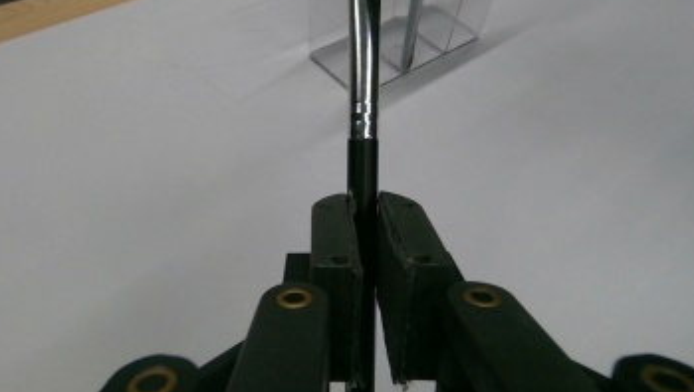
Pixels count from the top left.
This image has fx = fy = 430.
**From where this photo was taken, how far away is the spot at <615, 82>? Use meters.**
about 0.318 m

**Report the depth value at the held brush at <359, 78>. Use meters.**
about 0.088 m

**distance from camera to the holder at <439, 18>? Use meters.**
about 0.287 m

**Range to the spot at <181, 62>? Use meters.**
about 0.300 m

